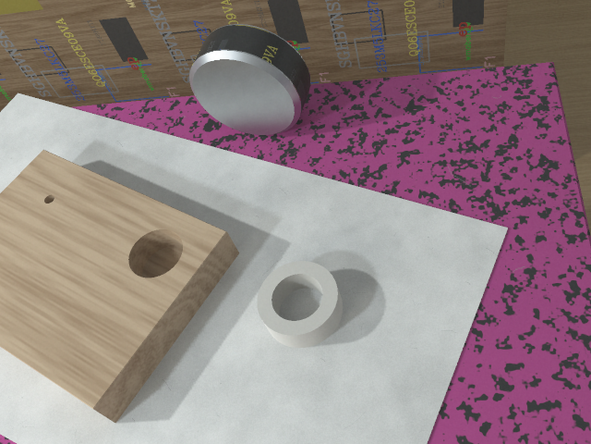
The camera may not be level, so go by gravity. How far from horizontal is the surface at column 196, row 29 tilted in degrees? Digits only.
90

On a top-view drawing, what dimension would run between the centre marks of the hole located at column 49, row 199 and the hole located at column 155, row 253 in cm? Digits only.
10.6

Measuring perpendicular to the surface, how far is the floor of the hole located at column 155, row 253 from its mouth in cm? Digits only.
2.1

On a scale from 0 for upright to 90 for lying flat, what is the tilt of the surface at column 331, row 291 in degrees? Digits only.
90

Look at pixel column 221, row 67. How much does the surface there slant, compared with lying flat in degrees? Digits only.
90

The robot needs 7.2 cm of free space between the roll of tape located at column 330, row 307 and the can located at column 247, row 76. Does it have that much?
Yes.

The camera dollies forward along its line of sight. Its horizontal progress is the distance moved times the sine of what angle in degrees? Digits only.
37

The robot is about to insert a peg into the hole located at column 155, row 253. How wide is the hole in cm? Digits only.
3.7

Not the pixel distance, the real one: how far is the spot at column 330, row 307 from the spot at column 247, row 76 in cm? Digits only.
17.3

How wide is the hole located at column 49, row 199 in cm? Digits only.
0.8

